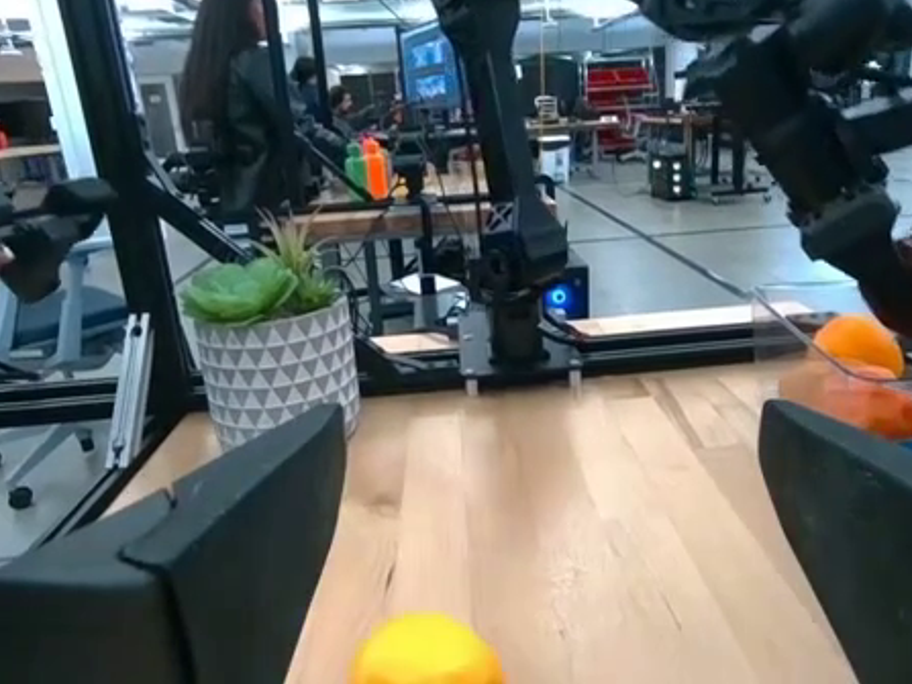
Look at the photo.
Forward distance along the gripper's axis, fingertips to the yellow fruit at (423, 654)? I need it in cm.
About 12.9 cm

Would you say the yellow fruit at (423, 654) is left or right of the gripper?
Left

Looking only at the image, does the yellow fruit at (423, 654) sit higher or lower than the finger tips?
Lower

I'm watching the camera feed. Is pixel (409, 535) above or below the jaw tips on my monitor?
Below

